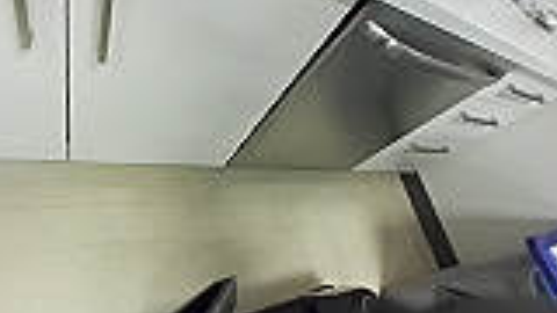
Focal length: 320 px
Prompt: Camera distance of the pale floor at 207,241? Tell me briefly.
Response: It's about 1075 mm away.

Prompt: How far is it from the pale floor at 207,241 over to the surface at 36,78? Tell me briefly.
Response: 677 mm or so.

Prompt: How much more distant than the surface at 64,22 is the surface at 353,189? Tell me briefly.
Response: The surface at 353,189 is farther by 1045 mm.

Prompt: Check: the surface at 186,279 nearer than 2000 mm to camera?
Response: yes

Prompt: whats closer to the camera the surface at 315,286 or the surface at 36,78
Tell me briefly.
Response: The surface at 36,78 is the nearer one.

Prompt: The surface at 315,286 and the surface at 64,22: distance? Tell me briefly.
Response: About 1102 mm apart.

